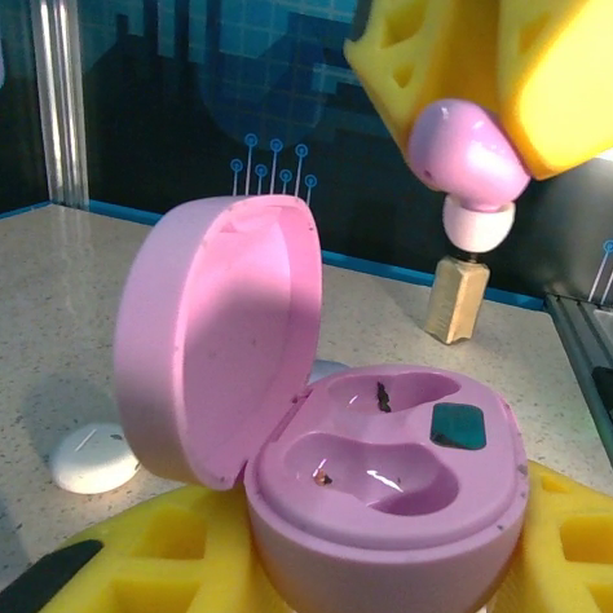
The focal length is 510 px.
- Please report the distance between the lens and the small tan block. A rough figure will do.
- 50cm
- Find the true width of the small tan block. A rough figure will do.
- 5cm
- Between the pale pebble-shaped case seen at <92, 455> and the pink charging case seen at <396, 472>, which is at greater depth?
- the pale pebble-shaped case
